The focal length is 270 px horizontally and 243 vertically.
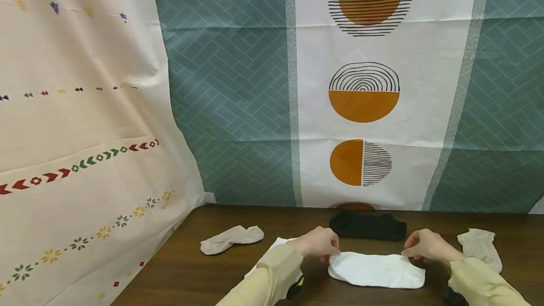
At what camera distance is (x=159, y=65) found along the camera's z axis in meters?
0.577

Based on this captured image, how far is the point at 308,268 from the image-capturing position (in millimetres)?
547

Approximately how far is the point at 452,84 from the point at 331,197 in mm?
411

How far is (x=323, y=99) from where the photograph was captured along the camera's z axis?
0.601 meters

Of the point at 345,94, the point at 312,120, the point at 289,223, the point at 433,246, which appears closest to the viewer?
the point at 433,246

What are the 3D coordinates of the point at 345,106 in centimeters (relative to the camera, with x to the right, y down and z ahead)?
(16.6, -11.6, 58.4)

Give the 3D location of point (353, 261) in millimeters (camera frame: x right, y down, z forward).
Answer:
(165, 245, 526)

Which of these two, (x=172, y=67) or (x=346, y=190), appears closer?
(x=172, y=67)

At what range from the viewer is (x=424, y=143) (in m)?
0.551

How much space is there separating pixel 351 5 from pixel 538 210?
0.719 m

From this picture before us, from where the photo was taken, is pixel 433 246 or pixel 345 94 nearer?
pixel 433 246

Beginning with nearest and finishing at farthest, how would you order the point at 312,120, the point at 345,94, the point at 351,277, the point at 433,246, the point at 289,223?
1. the point at 433,246
2. the point at 351,277
3. the point at 345,94
4. the point at 312,120
5. the point at 289,223

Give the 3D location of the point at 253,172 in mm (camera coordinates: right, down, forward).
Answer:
(-47, 56, 702)

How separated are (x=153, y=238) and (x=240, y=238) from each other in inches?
8.29

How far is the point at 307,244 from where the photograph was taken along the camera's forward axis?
1.475ft

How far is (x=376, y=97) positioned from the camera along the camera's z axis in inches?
21.75

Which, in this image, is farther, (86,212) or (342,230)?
(342,230)

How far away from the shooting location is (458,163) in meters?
0.551

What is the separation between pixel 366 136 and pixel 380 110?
2.92 inches

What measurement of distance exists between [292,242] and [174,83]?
17.48 inches

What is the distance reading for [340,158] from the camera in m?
0.647

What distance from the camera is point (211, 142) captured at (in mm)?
673

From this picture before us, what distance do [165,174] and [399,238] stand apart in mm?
585
